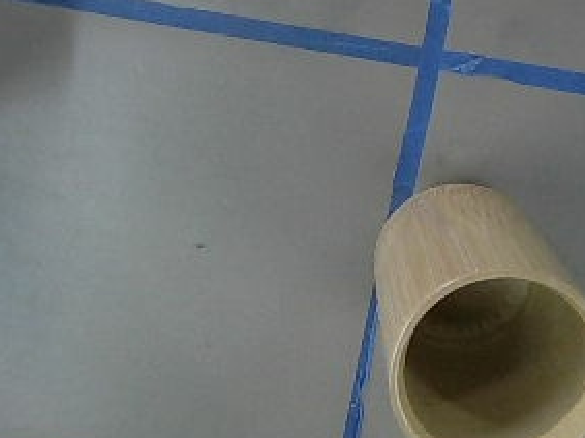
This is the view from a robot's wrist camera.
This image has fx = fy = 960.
Query: Along the viewing direction, how far away is the spot at (395, 329) in cm? Tell me briefly.
Result: I'd estimate 35.2 centimetres.
Query: in the picture how much farther away the spot at (261, 36) is than the spot at (577, 364)
Use cm. Tell me briefly.
Result: Depth difference is 7.4 centimetres.
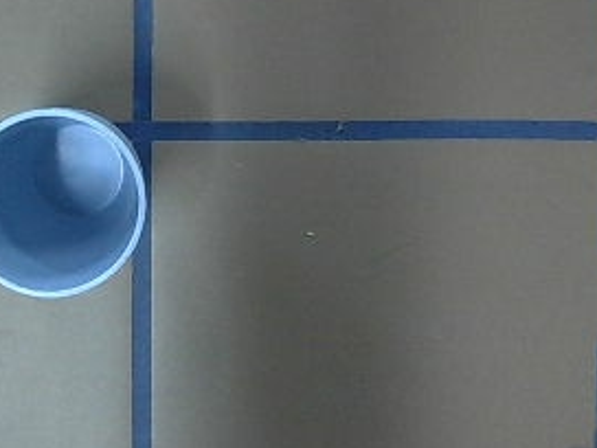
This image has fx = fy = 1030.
Query: Along the viewing direction, how far away is the spot at (591, 301) in cm? Tell me briefly.
Result: I'd estimate 56.6 centimetres.
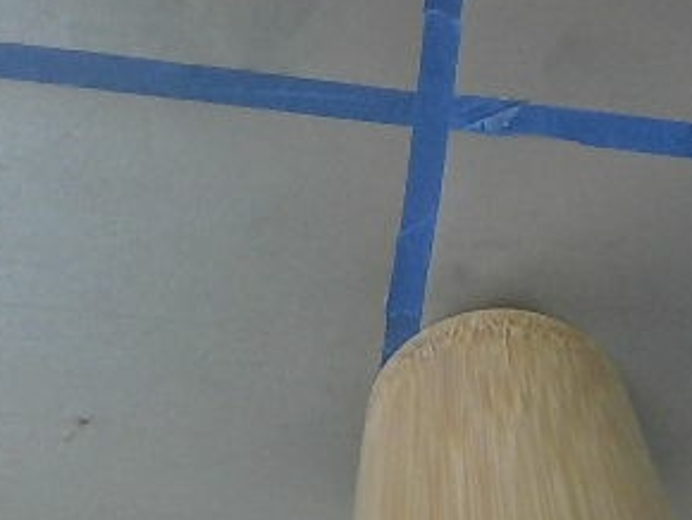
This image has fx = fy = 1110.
Query: Along the viewing direction, how far away is the spot at (645, 34) in cm? Tell me briefly.
Result: I'd estimate 28.6 centimetres.
